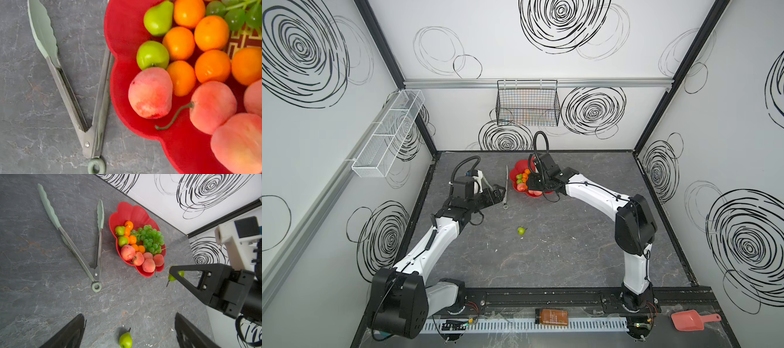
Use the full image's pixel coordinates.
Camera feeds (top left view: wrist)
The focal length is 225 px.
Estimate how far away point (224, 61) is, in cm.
20.0
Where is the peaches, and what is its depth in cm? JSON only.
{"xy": [242, 145], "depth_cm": 15.2}
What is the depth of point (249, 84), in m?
0.194
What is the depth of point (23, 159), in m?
0.321
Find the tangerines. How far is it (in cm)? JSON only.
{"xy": [211, 33], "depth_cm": 20.7}
